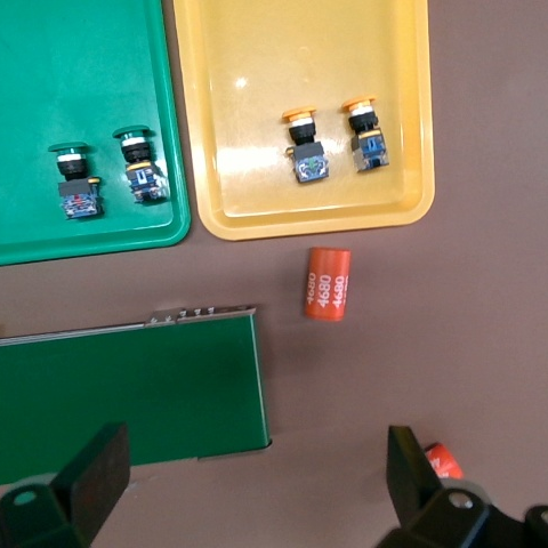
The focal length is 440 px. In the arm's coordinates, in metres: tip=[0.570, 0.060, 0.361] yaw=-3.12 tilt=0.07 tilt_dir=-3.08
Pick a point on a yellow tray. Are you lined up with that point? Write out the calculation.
Yellow tray: pixel (259, 59)
Where the gripper would land: (257, 291)
Gap right in the picture ≈ 0.008 m
Gap up in the picture ≈ 0.262 m
Picture right, in the arm's axes = (cos(yaw), sin(yaw)) = (cos(-3.12), sin(-3.12)) = (-1.000, -0.022)
Picture up, in the arm's axes = (-sin(yaw), cos(yaw)) = (0.022, -1.000)
Move = gap right × picture right + gap up × picture up = 0.008 × (-1.000, -0.022) + 0.262 × (0.022, -1.000) = (-0.002, -0.262) m
Goal = tip + move = (0.570, 0.060) + (-0.002, -0.262) = (0.568, -0.202) m
Length of the move = √((-0.002)² + (-0.262)²) = 0.262 m
Lined up (within 0.02 m)? 0.262 ≥ 0.02, so no
